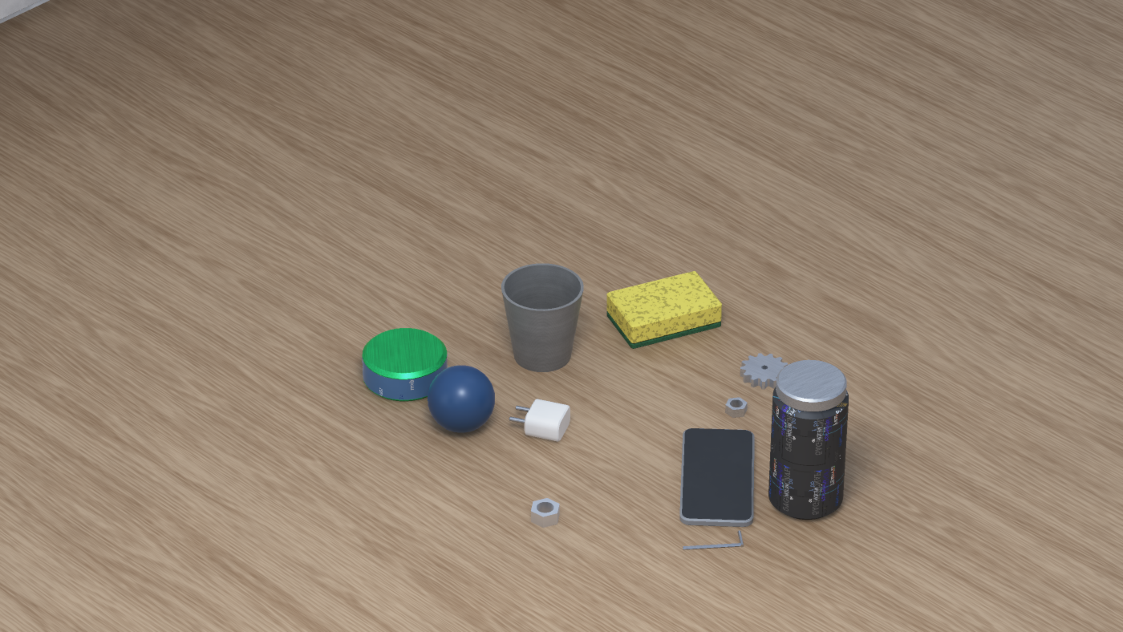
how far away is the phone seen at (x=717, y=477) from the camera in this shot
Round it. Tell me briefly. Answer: The phone seen at (x=717, y=477) sits 12 feet from the camera.
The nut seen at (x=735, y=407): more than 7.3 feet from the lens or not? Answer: yes
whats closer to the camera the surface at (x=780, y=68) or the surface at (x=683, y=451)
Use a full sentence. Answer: When the surface at (x=780, y=68) and the surface at (x=683, y=451) are compared by distance to the camera, the closer is the surface at (x=683, y=451).
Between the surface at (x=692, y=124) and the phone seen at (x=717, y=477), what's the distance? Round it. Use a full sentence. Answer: The estimated distance from the phone seen at (x=717, y=477) to the surface at (x=692, y=124) is 2 feet.
